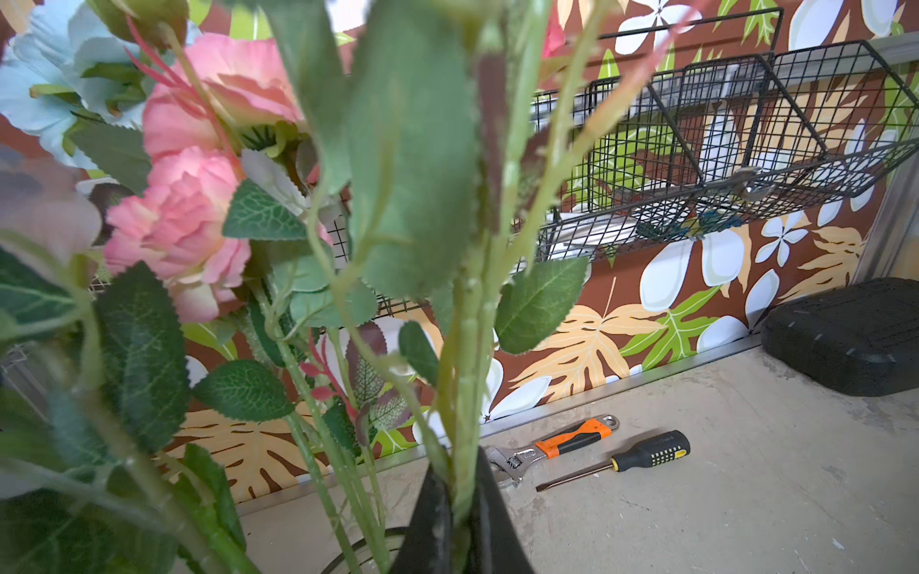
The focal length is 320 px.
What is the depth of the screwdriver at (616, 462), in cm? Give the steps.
Real size ≈ 19.0 cm
Opposite edges: (535, 488), (688, 440)
Apparent size = √((688 - 535)² + (488 - 440)²) = 160 px
Distance from the camera = focal length × real size / apparent size = 320 × 19.0 / 160 = 38.0 cm
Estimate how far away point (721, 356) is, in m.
0.544
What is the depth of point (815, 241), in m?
0.532
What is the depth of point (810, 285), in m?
0.569
